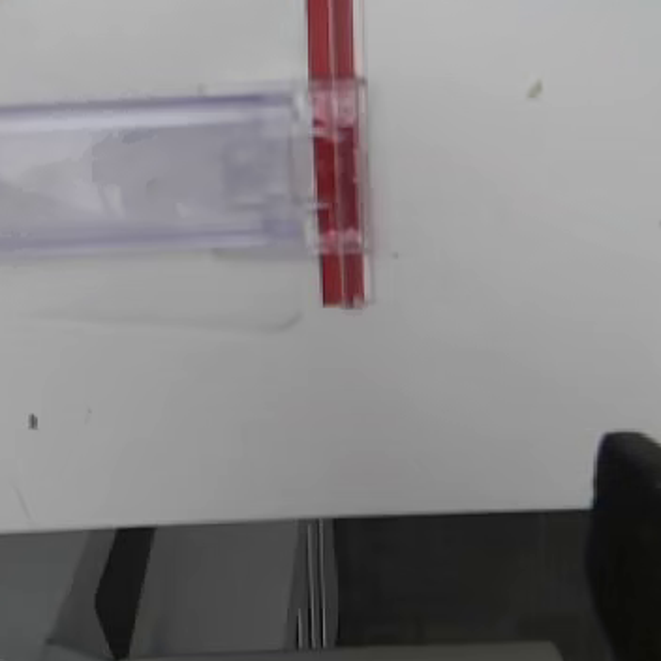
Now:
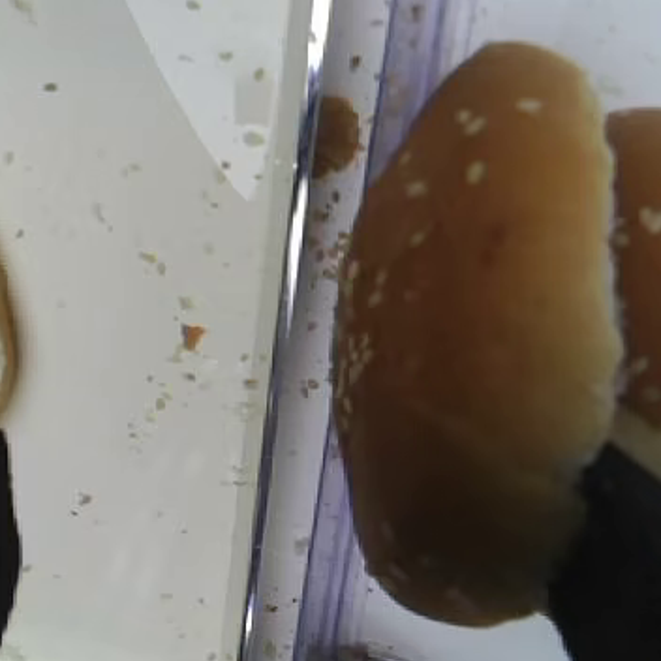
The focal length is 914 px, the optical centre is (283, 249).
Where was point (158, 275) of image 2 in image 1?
out of view
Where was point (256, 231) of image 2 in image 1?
out of view
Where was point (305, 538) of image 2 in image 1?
out of view
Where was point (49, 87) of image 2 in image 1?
out of view
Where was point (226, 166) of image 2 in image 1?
out of view
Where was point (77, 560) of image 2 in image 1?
out of view
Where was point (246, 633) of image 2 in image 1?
out of view
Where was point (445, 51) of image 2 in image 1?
out of view
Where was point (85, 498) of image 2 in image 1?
out of view
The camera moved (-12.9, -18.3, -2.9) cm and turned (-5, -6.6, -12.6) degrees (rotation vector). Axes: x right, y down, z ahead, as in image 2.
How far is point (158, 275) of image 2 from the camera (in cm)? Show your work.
Match in image 1: out of view, so can't triangulate
Depth ≈ 21.9 cm
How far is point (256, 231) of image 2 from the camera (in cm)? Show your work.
Match in image 1: out of view, so can't triangulate
Depth ≈ 21.1 cm
